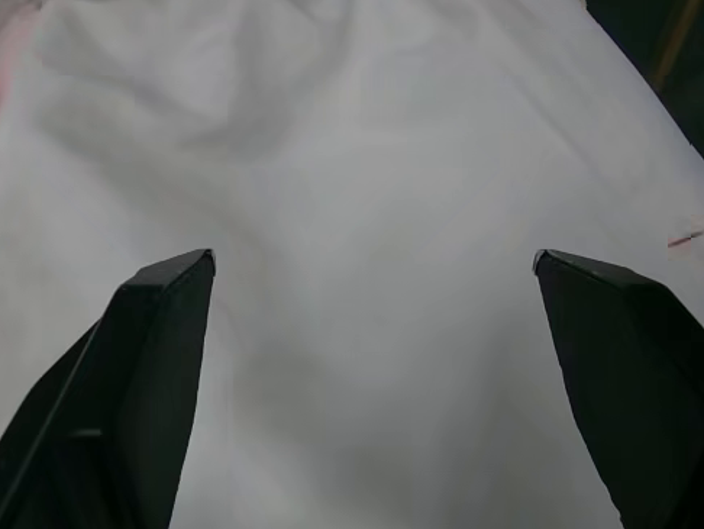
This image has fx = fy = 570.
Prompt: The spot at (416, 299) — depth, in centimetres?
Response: 17.4 centimetres

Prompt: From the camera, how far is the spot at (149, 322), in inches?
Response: 2.8 inches

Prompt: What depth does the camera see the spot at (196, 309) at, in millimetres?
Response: 93 millimetres

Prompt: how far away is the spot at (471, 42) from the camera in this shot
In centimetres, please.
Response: 21.6 centimetres

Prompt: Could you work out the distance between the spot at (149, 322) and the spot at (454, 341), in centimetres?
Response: 10.9 centimetres

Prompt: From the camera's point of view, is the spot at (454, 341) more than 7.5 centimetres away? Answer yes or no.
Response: yes

